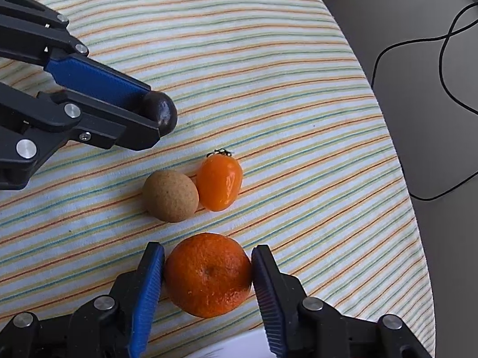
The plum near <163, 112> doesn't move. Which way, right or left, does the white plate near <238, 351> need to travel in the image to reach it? left
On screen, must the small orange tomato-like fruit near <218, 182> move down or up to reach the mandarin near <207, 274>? down
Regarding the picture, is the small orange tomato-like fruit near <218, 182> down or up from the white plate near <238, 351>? up
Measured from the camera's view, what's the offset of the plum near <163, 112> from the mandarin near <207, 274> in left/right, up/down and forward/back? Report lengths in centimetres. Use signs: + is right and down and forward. -2.2, -7.5, 2.1
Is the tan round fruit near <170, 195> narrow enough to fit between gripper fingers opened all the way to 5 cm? Yes
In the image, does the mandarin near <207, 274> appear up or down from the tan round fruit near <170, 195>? down
